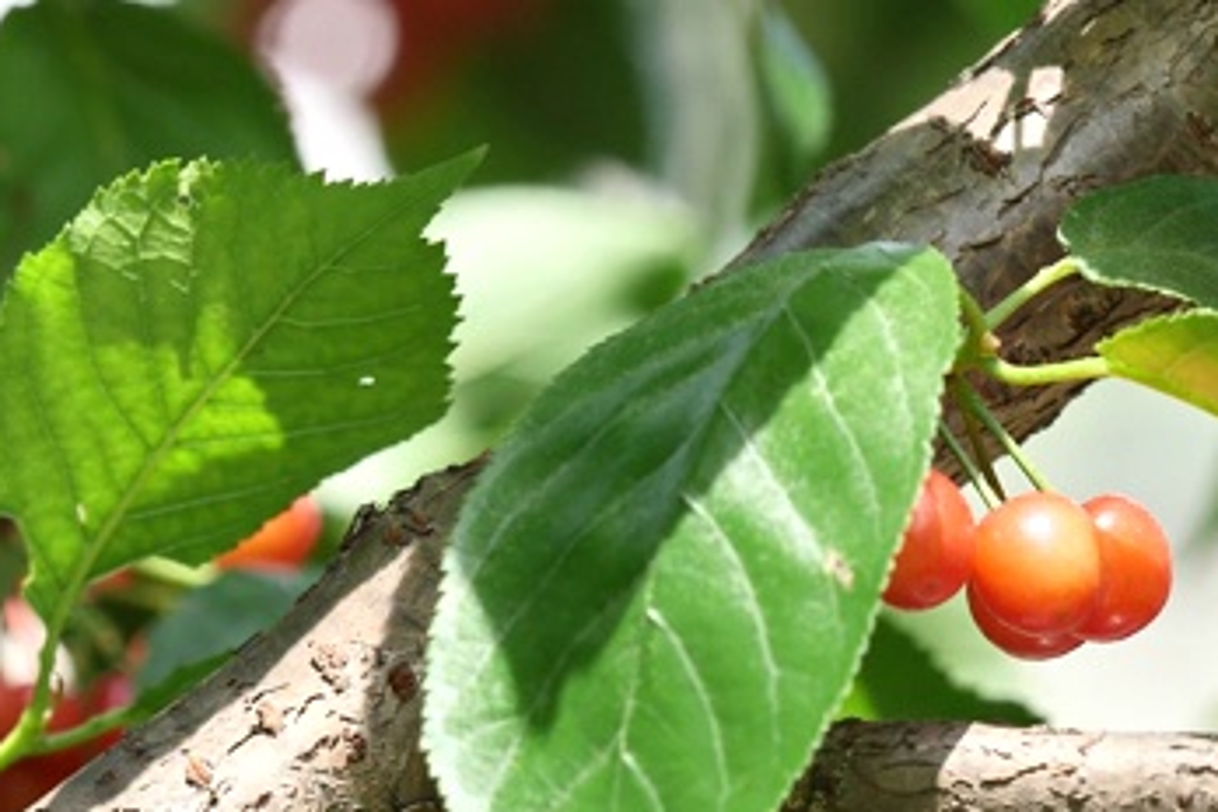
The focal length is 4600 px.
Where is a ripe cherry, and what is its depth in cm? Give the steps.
Position in the image: (1128, 568)
Edge pixels: (1125, 638), (1128, 502)
Apparent size = √((1128 − 1125)² + (638 − 502)²) = 136 px
Physical size ≈ 1.6 cm
Depth = focal length × physical size / apparent size = 4600 × 1.6 / 136 = 54.1 cm
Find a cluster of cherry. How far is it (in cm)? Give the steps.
Position in the image: (1034, 568)
Edge pixels: (897, 551), (1170, 582)
Apparent size = √((1170 − 897)² + (582 − 551)²) = 275 px
Physical size ≈ 3.1 cm
Depth = focal length × physical size / apparent size = 4600 × 3.1 / 275 = 51.9 cm
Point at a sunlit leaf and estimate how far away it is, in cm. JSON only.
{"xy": [670, 617], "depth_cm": 46.5}
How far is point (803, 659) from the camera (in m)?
0.462
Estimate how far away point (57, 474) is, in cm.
55.1
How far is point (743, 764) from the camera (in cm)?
45.5
